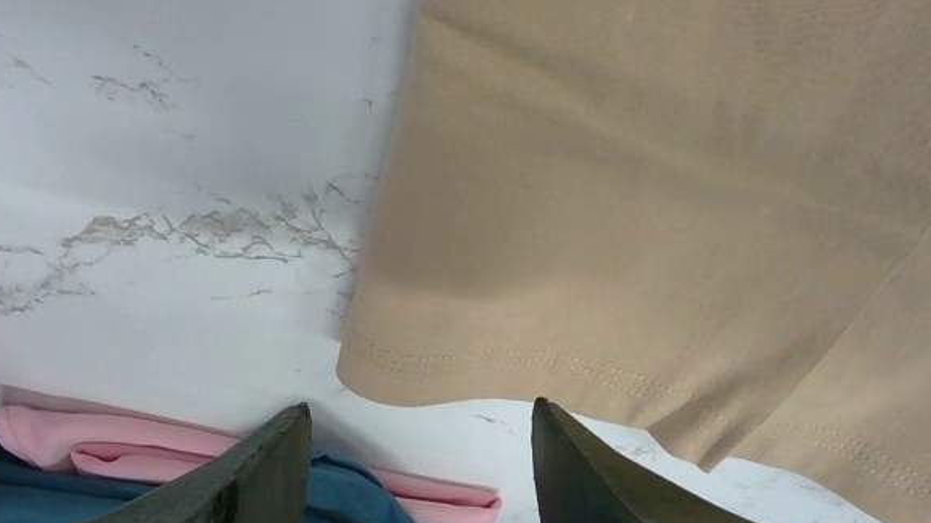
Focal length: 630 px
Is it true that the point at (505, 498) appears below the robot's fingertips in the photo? Yes.
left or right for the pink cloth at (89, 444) Hmm, left.
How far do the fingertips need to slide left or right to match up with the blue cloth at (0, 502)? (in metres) Best guess: 0.165 metres left.
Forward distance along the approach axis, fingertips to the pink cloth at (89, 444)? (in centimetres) Roughly 4.7 centimetres ahead of the tips.
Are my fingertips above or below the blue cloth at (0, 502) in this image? The fingertips appear above the blue cloth at (0, 502) in the image.
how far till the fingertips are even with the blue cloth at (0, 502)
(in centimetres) I'd say 2.5 centimetres.
